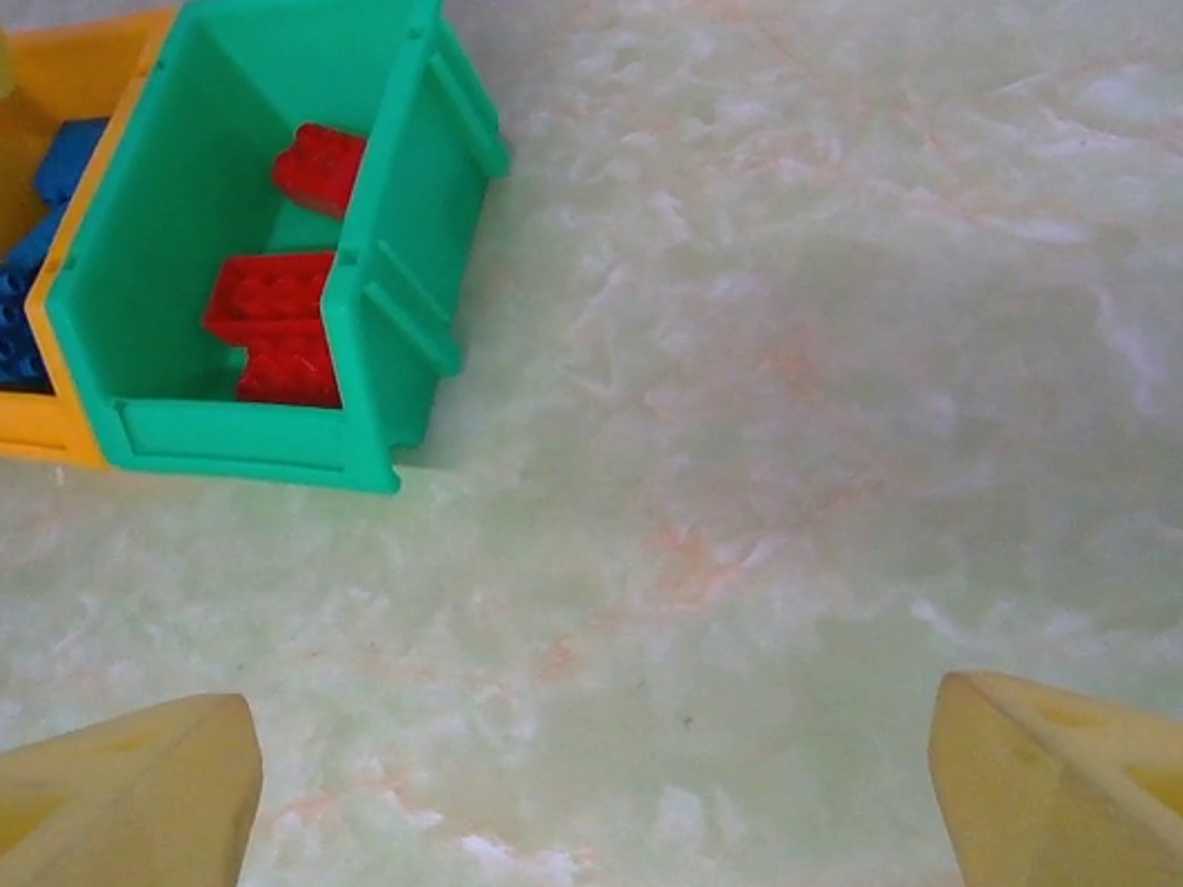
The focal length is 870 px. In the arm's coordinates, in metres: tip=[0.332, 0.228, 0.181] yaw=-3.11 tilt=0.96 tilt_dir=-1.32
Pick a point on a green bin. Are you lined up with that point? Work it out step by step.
Green bin: at (359, 56)
Going straight down, the gripper lands at: (787, 797)
Gap right in the picture: about -0.123 m
Gap up in the picture: about 0.265 m
Picture right, in the arm's axes = (cos(yaw), sin(yaw)) = (cos(-3.11), sin(-3.11)) = (-1.000, -0.032)
Picture up, in the arm's axes = (-sin(yaw), cos(yaw)) = (0.032, -1.000)
Move = gap right * picture right + gap up * picture up = -0.123 * (-1.000, -0.032) + 0.265 * (0.032, -1.000) = (0.131, -0.261) m
New position = tip + move = (0.332, 0.228) + (0.131, -0.261) = (0.463, -0.033) m
Length of the move = sqrt(0.131^2 + (-0.261)^2) = 0.292 m
Lined up (within 0.02 m)? 0.292 >= 0.02, so no
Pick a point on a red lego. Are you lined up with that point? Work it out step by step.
Red lego: at (314, 172)
Going straight down, the gripper lands at: (787, 797)
Gap right in the picture: about -0.158 m
Gap up in the picture: about 0.239 m
Picture right, in the arm's axes = (cos(yaw), sin(yaw)) = (cos(-3.11), sin(-3.11)) = (-1.000, -0.032)
Picture up, in the arm's axes = (-sin(yaw), cos(yaw)) = (0.032, -1.000)
Move = gap right * picture right + gap up * picture up = -0.158 * (-1.000, -0.032) + 0.239 * (0.032, -1.000) = (0.166, -0.234) m
New position = tip + move = (0.332, 0.228) + (0.166, -0.234) = (0.498, -0.006) m
Length of the move = sqrt(0.166^2 + (-0.234)^2) = 0.287 m
Lined up (within 0.02 m)? 0.287 >= 0.02, so no
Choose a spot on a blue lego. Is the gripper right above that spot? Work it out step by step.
Blue lego: at (76, 138)
Going straight down, the gripper lands at: (787, 797)
Gap right in the picture: about -0.285 m
Gap up in the picture: about 0.288 m
Picture right, in the arm's axes = (cos(yaw), sin(yaw)) = (cos(-3.11), sin(-3.11)) = (-1.000, -0.032)
Picture up, in the arm's axes = (-sin(yaw), cos(yaw)) = (0.032, -1.000)
Move = gap right * picture right + gap up * picture up = -0.285 * (-1.000, -0.032) + 0.288 * (0.032, -1.000) = (0.294, -0.279) m
New position = tip + move = (0.332, 0.228) + (0.294, -0.279) = (0.626, -0.051) m
Length of the move = sqrt(0.294^2 + (-0.279)^2) = 0.405 m
Lined up (within 0.02 m)? 0.405 >= 0.02, so no
